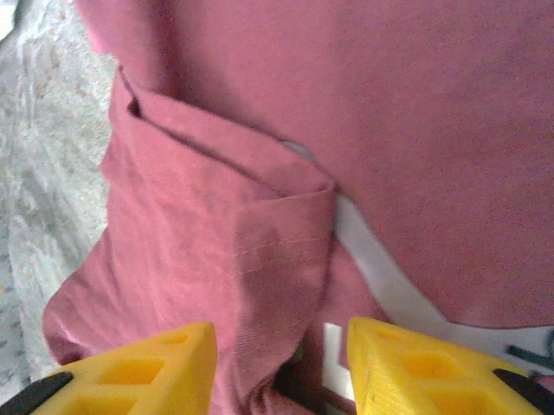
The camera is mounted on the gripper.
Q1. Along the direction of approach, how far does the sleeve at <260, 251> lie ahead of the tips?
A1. 0.8 in

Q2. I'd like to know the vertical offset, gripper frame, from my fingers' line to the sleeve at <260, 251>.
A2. up 0.6 in

